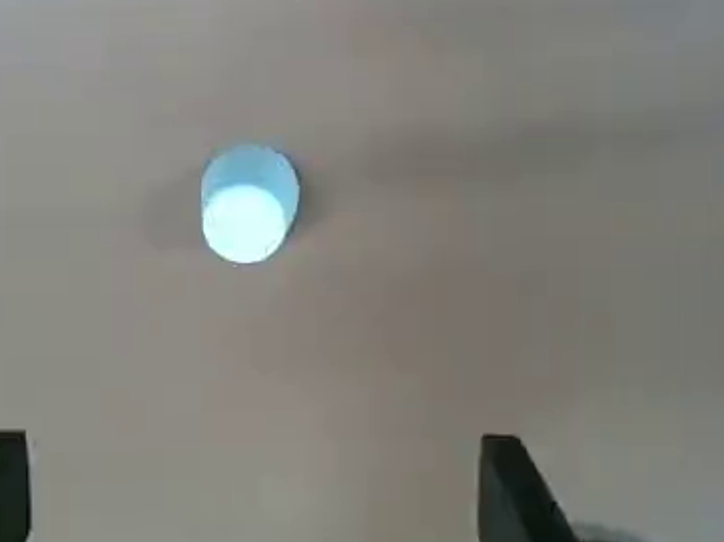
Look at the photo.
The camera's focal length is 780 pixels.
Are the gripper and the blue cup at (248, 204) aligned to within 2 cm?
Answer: no
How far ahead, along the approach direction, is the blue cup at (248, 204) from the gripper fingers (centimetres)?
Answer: 36.9 cm
